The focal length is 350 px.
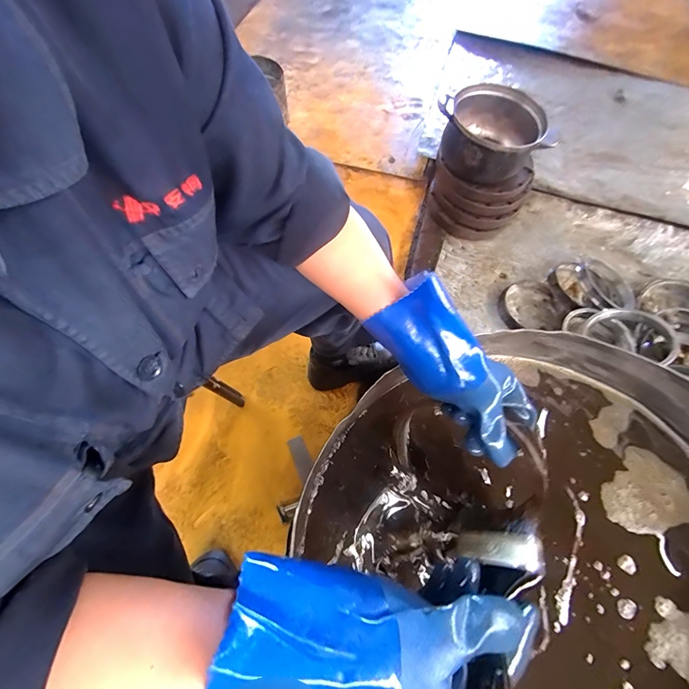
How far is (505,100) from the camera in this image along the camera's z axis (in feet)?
2.773

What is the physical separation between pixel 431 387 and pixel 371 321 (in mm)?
94

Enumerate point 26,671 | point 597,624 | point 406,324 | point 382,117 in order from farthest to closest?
point 382,117 → point 597,624 → point 406,324 → point 26,671

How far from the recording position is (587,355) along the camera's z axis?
480 millimetres

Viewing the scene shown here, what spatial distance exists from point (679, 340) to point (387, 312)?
2.825 ft

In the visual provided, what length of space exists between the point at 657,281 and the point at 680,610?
874mm

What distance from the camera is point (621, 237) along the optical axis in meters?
1.000

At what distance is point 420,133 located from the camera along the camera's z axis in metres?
1.176

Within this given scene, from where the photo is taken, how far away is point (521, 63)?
1405mm

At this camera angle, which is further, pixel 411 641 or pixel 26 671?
pixel 411 641

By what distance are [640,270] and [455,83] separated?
917mm

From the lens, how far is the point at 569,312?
88.3 cm

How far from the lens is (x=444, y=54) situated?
1428 mm

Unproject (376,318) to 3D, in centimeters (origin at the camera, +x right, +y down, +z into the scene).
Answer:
(3.3, -2.8, 36.6)

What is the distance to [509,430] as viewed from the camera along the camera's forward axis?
348 mm

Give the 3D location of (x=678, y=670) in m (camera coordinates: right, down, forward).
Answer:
(0.362, 0.353, 0.375)

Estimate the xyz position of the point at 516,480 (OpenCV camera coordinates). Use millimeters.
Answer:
(223, 176, 451)

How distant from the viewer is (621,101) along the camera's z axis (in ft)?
4.485

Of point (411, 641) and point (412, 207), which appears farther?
point (412, 207)

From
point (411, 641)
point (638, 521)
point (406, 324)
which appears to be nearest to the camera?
point (411, 641)

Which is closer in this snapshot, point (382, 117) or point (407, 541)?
point (407, 541)

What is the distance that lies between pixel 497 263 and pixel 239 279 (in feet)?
2.615

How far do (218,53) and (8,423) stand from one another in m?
0.242
